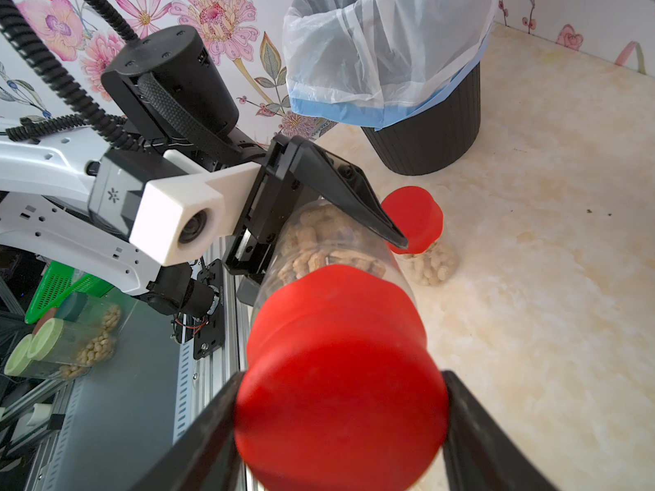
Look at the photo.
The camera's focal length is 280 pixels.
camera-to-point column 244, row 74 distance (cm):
61.4
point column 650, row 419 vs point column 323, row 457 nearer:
point column 323, row 457
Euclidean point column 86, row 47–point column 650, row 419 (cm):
91.2
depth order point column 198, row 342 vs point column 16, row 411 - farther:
point column 16, row 411
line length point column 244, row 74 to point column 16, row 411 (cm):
99.9
